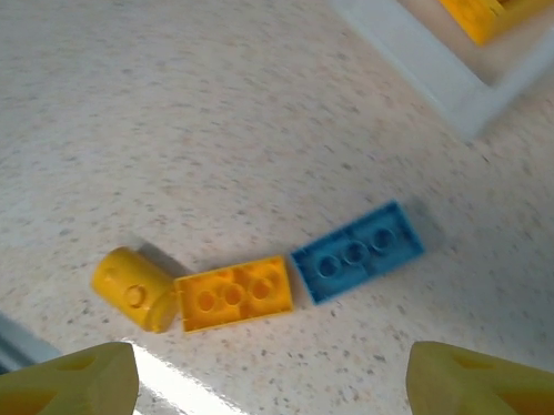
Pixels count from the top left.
what is distance of the white bin at [419, 66] to the camera
I need it in mm. A rough figure will do. Answer in a sentence.
=> It's about 230 millimeters away.
quick check: pixel [0, 317] or the orange brick at [235, 292] closer to cam? Answer in a sentence.
=> That would be the orange brick at [235, 292].
the depth at the blue brick at [358, 250] (mm)? A rough figure will do. Tell me briefly.
=> 232 millimeters.
What's the straight distance from the white bin at [419, 66] over to the blue brick at [358, 250] (mm)? A rough figure will do. Answer in a sentence.
=> I get 103 millimeters.
Give me the direct distance from pixel [12, 101] to pixel [372, 382]. I need it in mm. A rough figure will do. Answer in a sentence.
=> They're about 328 millimeters apart.
How far is pixel [77, 272] from me, looking through this camera (mm)? A rough figure will do. Answer in a sentence.
=> Its depth is about 287 millimeters.
